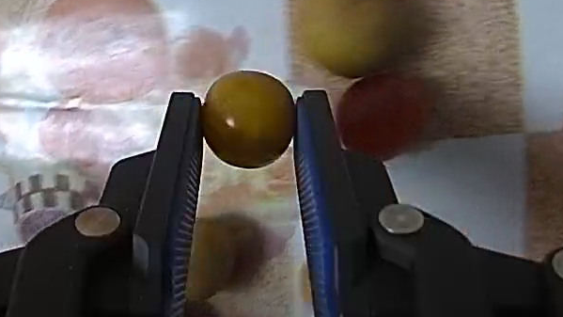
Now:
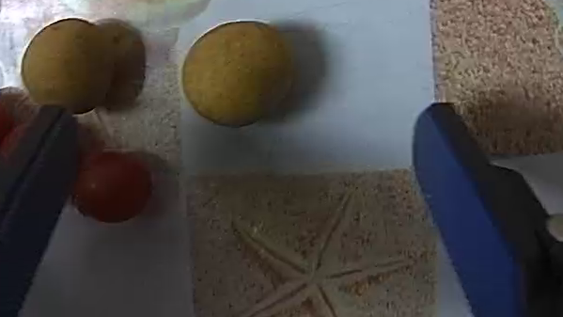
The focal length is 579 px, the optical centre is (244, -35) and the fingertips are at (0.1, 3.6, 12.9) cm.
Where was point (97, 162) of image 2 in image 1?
out of view
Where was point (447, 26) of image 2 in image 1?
[539, 232]
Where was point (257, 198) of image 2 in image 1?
out of view
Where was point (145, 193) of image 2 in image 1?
out of view
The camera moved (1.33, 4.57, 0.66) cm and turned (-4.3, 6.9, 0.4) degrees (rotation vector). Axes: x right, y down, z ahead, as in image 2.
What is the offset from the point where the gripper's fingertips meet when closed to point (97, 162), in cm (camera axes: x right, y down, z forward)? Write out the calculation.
Match in image 1: out of view, so can't triangulate
Depth ~ 13.9 cm
Right of the camera ~ -3.8 cm
Down from the camera ~ 5.0 cm
From the fingertips = (right, down, depth) - fingertips = (-3.8, 5.0, 13.9) - (0.1, 3.6, 12.9) = (-3.9, 1.4, 1.0) cm
Would closing now pinch that exact spot? maybe
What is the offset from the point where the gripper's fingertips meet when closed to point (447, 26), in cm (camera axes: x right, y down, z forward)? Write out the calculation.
Match in image 1: (539, 232)
Lens distortion: too large to triangulate
Depth ~ 13.6 cm
Right of the camera ~ 5.0 cm
Down from the camera ~ 1.5 cm
From the fingertips = (right, down, depth) - fingertips = (5.0, 1.5, 13.6) - (0.1, 3.6, 12.9) = (4.9, -2.1, 0.7) cm
Would closing now pinch that exact spot? no
